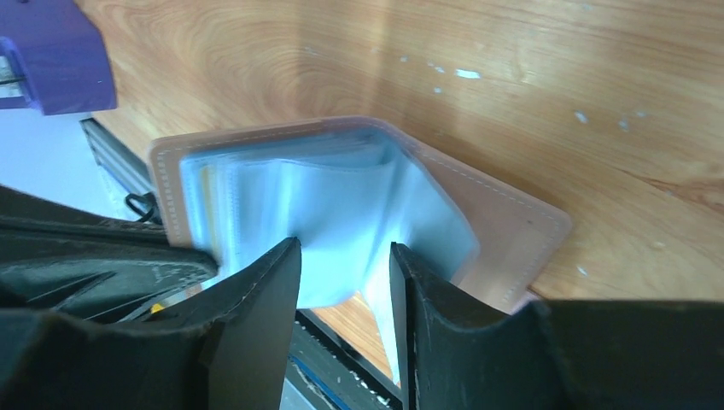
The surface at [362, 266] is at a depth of 0.17 m.
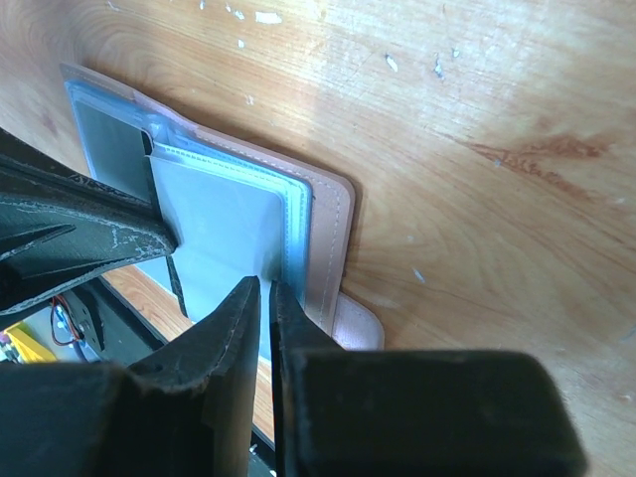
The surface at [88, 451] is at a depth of 0.03 m.
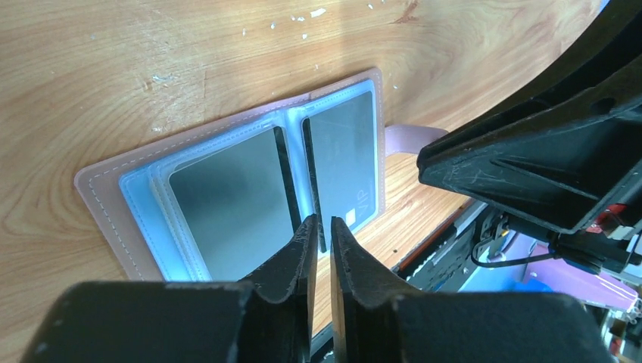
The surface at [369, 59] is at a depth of 0.19 m.
